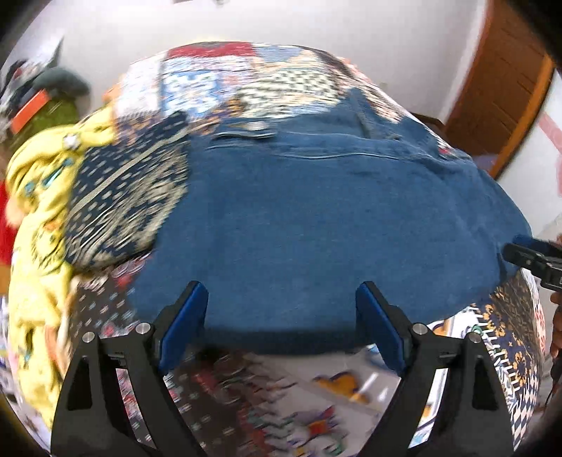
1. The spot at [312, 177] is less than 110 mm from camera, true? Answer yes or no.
No
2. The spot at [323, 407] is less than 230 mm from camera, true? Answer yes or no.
Yes
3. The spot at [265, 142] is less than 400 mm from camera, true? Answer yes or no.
Yes
